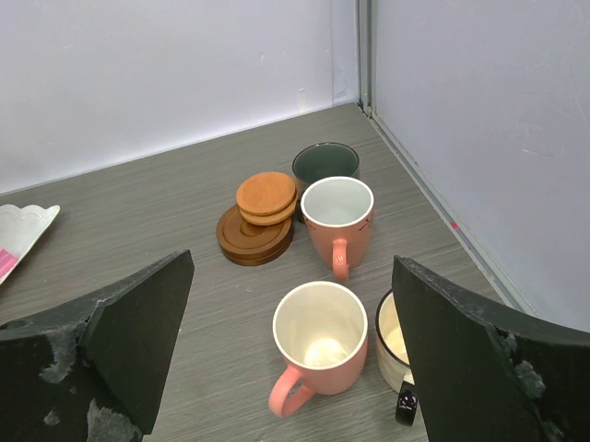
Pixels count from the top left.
- Is the distance from the camera to the spot at (x=189, y=115) greater than the distance to the spot at (x=201, y=373)?
- yes
- Is the distance from the camera to the spot at (x=94, y=27) greater than the distance to the spot at (x=112, y=339)?
- yes
- Is the distance from the camera to the spot at (x=515, y=255) greater than the distance to the spot at (x=135, y=284)?
- yes
